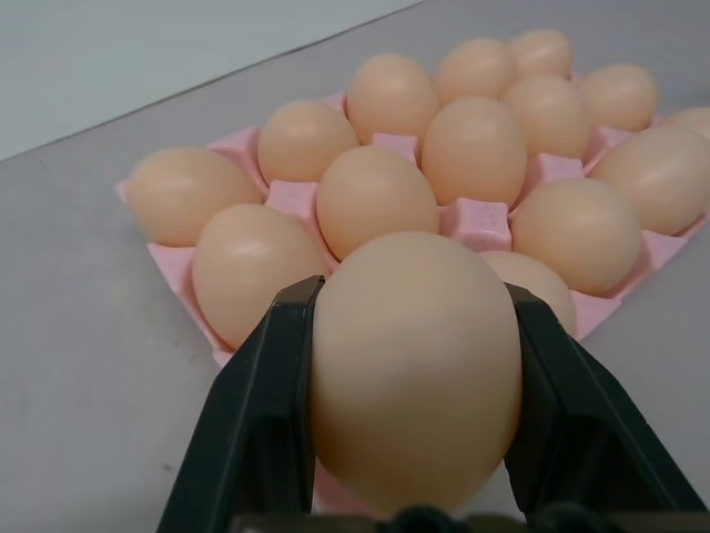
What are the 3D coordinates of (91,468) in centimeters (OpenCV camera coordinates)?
(-7.2, 5.5, 11.9)

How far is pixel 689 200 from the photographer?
0.499ft

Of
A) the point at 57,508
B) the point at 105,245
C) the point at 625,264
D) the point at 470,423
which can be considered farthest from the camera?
the point at 105,245

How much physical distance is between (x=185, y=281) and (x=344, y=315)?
0.228 feet

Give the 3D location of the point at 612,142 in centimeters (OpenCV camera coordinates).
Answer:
(10.8, -5.2, 18.1)

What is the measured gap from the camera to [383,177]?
13.3 centimetres

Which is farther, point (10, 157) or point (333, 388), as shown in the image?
point (10, 157)

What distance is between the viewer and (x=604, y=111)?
0.637 feet

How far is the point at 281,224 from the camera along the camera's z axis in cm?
12.2

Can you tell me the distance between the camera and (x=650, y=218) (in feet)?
0.495

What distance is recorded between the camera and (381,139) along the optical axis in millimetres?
166

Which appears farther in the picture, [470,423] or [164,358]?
[164,358]

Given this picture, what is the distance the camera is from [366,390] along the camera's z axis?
0.067 meters

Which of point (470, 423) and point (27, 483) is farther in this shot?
point (27, 483)

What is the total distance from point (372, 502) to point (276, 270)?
0.204ft

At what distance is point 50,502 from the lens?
0.370 ft

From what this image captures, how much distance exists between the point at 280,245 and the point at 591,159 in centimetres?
13.8

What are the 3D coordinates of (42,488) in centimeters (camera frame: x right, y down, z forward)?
(-8.3, 5.9, 11.5)

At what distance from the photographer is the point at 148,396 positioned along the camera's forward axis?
133mm

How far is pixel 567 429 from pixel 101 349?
13.8 centimetres

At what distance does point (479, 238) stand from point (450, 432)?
0.085 meters

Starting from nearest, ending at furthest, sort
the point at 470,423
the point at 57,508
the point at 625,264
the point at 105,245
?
the point at 470,423, the point at 57,508, the point at 625,264, the point at 105,245

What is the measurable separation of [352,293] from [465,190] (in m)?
0.093
